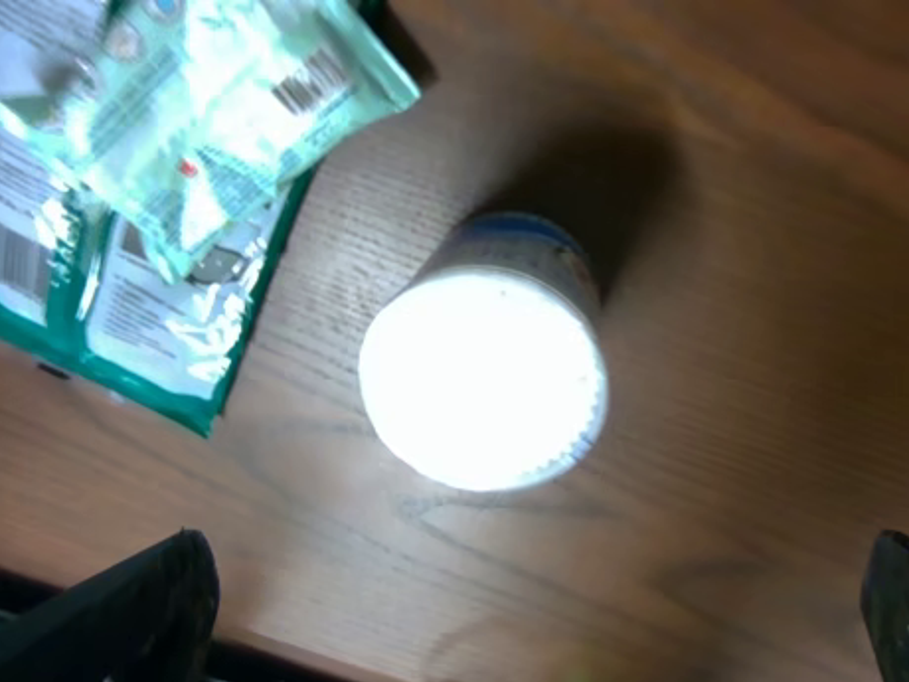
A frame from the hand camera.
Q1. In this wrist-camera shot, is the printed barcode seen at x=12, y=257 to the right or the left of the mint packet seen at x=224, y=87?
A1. left

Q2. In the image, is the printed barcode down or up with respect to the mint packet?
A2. down

